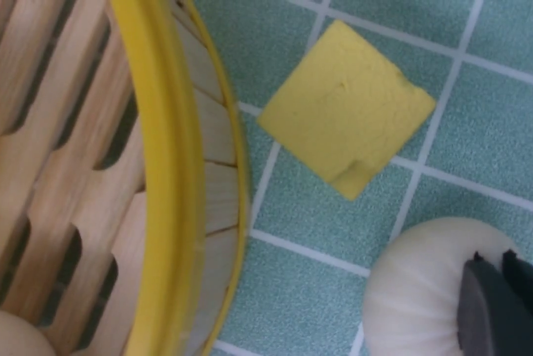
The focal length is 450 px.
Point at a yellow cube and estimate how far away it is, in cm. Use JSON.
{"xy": [345, 106], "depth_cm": 12.5}
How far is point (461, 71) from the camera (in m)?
0.16
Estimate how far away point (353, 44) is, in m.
0.12
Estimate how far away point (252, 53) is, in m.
0.16
